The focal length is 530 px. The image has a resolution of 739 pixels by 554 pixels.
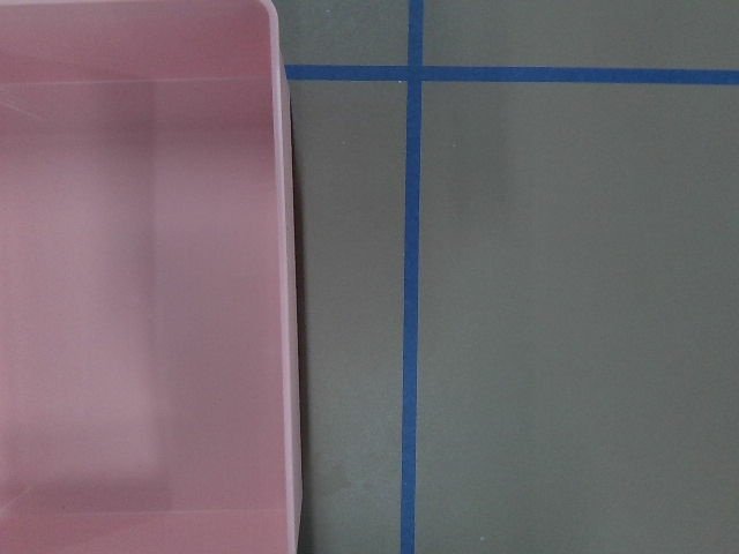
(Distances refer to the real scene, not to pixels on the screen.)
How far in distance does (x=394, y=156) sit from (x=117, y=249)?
0.203 m

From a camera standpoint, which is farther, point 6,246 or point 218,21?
point 6,246

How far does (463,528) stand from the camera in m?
0.385

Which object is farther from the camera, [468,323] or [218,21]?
[468,323]

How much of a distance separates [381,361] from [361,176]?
0.432ft

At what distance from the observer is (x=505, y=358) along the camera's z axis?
0.379 metres

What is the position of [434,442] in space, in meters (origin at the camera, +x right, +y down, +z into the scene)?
(0.046, 0.120, 0.382)

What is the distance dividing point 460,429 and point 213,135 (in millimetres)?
269

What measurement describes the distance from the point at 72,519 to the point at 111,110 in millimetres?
289

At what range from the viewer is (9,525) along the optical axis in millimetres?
372

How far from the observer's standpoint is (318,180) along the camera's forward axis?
371mm

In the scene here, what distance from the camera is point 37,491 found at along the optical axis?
0.380m

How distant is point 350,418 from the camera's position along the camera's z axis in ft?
1.249

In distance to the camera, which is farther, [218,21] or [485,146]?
[485,146]

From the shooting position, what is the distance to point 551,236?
37.5 cm

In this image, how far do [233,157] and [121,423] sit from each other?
0.204m

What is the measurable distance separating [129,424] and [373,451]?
0.174m

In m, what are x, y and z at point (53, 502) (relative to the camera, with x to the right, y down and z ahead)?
(-0.227, 0.163, 0.381)

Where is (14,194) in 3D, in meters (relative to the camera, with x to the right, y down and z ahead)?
(-0.247, -0.056, 0.369)

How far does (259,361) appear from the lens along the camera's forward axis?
376 millimetres

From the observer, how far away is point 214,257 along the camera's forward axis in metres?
0.372
